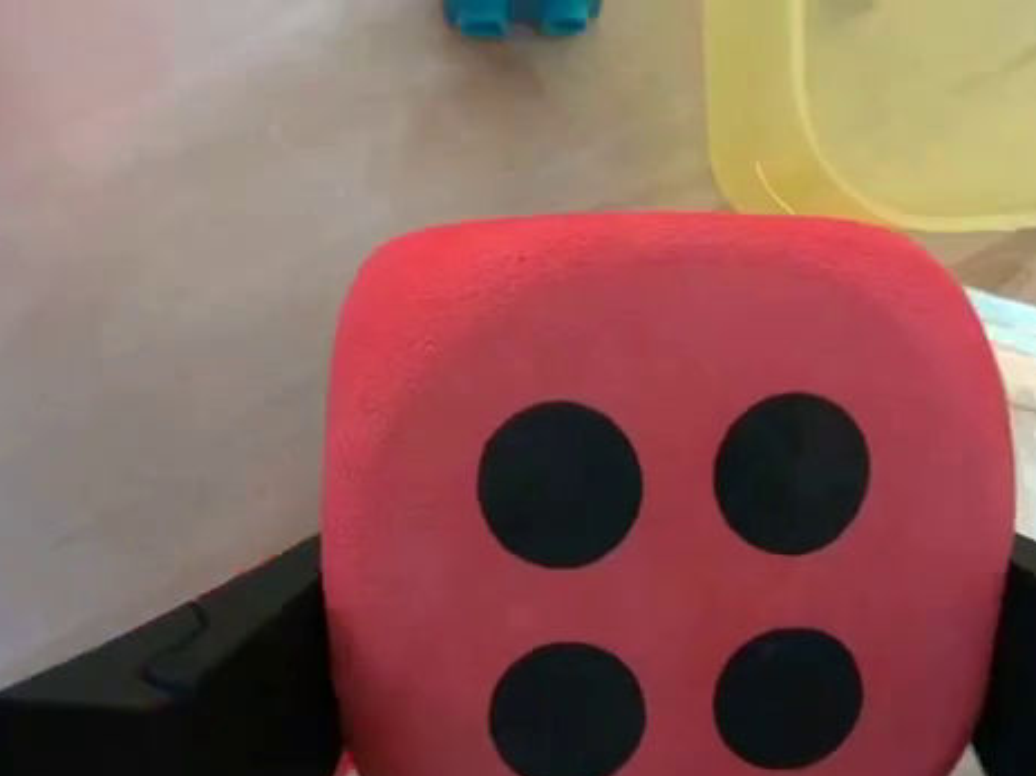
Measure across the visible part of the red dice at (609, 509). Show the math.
True span ≈ 7.5 cm
Edges: (325, 509), (1012, 509)
Span in the image = 1012 − 325 = 687 px
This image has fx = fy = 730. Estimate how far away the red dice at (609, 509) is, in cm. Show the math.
Depth = focal length × true span ÷ span in the image = 730 × 7.5 ÷ 687 = 8.0 cm
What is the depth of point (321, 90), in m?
0.14
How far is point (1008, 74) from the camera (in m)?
0.15
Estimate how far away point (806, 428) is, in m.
0.08
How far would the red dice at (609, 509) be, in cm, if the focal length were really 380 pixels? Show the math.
Depth = focal length × true span ÷ span in the image = 380 × 7.5 ÷ 687 = 4.1 cm
